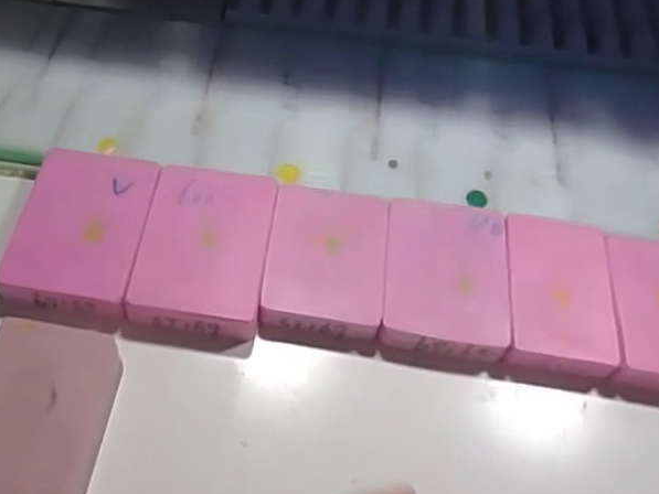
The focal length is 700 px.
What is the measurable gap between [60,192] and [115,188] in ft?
0.084

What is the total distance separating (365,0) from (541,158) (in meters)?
0.158

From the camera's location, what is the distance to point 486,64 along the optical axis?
1.362 ft

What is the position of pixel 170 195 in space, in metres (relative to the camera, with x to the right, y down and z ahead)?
(-0.076, -0.024, 0.328)

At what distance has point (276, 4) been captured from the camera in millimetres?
434

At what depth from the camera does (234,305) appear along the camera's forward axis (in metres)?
0.307

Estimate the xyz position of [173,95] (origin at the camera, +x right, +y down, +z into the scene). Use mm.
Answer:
(-86, -84, 376)

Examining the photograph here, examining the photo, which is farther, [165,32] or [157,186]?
[165,32]

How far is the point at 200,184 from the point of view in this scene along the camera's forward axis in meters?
0.334

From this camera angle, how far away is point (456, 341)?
314 millimetres

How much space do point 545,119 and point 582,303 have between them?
0.381 feet

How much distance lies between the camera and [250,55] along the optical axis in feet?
1.317

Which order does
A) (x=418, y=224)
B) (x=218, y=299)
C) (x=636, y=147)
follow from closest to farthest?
(x=218, y=299), (x=418, y=224), (x=636, y=147)

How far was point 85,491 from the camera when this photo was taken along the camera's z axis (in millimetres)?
280

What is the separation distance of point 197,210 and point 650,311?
20.6 cm

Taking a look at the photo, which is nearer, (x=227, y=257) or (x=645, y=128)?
(x=227, y=257)

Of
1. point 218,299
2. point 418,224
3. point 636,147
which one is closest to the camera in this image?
point 218,299

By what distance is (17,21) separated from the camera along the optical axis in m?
0.399

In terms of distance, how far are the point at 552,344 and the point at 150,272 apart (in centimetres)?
17.5

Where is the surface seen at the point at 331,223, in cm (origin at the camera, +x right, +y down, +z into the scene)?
(0.1, -1.1, 33.2)

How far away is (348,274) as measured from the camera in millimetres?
321

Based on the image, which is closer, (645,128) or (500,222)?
(500,222)

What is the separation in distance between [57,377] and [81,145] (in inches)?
5.35
